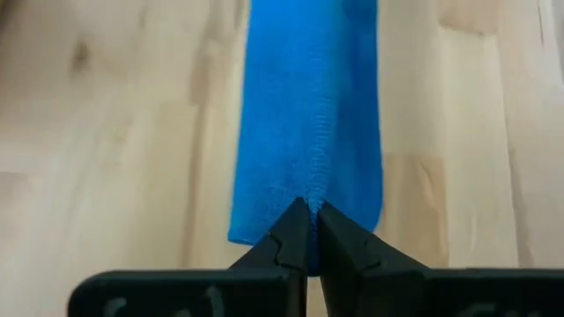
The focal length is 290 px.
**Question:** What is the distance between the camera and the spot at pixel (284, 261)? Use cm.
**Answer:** 6.0

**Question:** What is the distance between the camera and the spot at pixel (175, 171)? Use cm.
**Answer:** 14.8

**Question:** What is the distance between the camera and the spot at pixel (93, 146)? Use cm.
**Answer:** 14.5

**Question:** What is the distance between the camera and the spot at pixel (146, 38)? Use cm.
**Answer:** 16.1

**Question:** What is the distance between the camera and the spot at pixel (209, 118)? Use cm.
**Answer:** 15.6

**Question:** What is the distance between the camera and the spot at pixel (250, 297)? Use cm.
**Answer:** 3.5

